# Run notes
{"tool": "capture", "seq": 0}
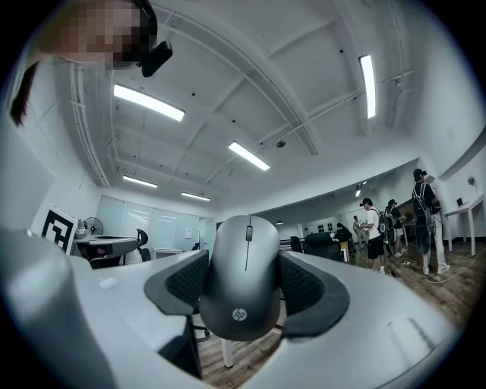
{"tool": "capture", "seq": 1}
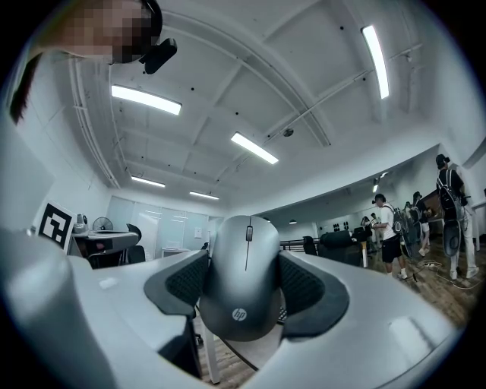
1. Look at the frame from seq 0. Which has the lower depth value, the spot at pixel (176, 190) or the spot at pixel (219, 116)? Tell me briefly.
I'd say the spot at pixel (219, 116).
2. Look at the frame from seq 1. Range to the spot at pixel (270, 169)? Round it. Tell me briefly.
Its depth is about 4.5 metres.
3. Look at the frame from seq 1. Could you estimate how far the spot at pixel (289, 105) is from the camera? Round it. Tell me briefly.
Around 1.9 metres.
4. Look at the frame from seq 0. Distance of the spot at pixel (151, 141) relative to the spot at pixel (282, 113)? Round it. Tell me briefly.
roughly 3.8 metres
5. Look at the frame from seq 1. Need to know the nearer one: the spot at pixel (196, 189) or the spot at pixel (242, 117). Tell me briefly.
The spot at pixel (242, 117) is in front.
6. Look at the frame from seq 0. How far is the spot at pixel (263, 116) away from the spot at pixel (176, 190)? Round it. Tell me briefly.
They're about 5.1 metres apart.
